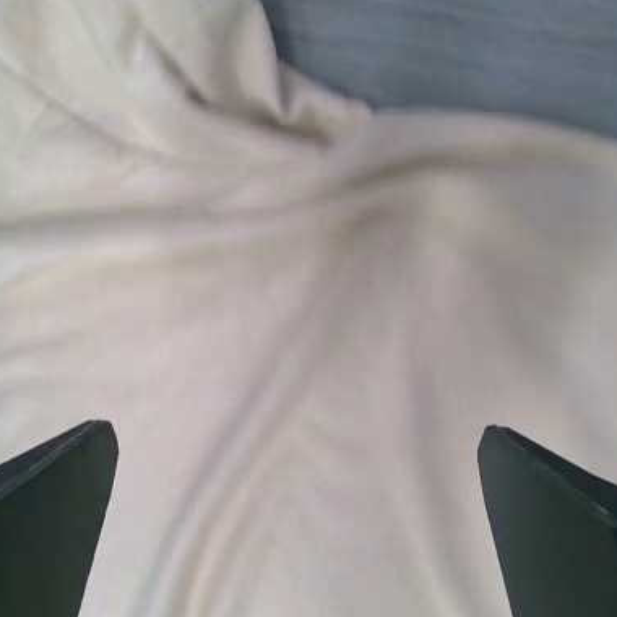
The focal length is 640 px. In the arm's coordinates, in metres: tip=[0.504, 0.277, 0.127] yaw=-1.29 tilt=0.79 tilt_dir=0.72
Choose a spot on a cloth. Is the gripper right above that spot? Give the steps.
Cloth: at (137, 228)
Where the gripper would land: (410, 358)
Error right in the picture ≈ -0.127 m
Error up in the picture ≈ 0.050 m
Picture right, in the arm's axes = (cos(yaw), sin(yaw)) = (cos(-1.29), sin(-1.29)) = (0.277, -0.961)
Picture up, in the arm's axes = (-sin(yaw), cos(yaw)) = (0.961, 0.277)
Move = error right × picture right + error up × picture up = -0.127 × (0.277, -0.961) + 0.050 × (0.961, 0.277) = (0.013, 0.136) m
Goal = tip + move = (0.504, 0.277) + (0.013, 0.136) = (0.517, 0.413) m
Length of the move = √(0.013² + 0.136²) = 0.137 m
Lined up (within 0.02 m)? 0.137 ≥ 0.02, so no
